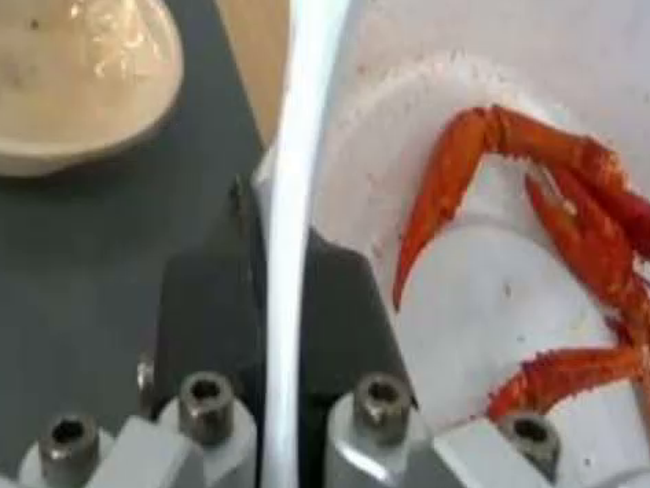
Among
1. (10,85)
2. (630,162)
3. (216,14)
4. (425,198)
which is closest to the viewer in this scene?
(425,198)

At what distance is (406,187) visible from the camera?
0.641 feet

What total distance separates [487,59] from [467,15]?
0.016m

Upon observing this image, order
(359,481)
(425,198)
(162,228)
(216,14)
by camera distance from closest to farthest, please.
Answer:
(359,481) → (425,198) → (162,228) → (216,14)

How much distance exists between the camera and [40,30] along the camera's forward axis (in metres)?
0.470

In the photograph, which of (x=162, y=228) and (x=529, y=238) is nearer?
(x=529, y=238)

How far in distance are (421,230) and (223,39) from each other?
1.556 ft

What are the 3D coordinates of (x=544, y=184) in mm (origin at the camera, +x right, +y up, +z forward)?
(65, 13, 218)

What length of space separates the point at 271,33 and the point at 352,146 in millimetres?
517

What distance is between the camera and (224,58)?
0.619 m

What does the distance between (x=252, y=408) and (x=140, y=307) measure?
38.9cm

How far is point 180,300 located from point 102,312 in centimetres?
36.5

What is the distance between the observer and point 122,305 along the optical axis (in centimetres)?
46.0

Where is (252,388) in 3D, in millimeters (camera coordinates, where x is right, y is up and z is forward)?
(-11, -16, 98)

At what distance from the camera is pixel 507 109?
0.210 m

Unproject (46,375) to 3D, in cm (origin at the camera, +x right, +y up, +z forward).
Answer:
(-18.0, -6.4, 40.7)

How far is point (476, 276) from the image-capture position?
0.204 meters

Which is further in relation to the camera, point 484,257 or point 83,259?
point 83,259

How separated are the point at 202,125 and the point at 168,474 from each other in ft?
1.685

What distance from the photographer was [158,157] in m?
0.530

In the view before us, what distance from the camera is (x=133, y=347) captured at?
0.452 m

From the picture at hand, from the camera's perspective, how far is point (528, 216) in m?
0.218
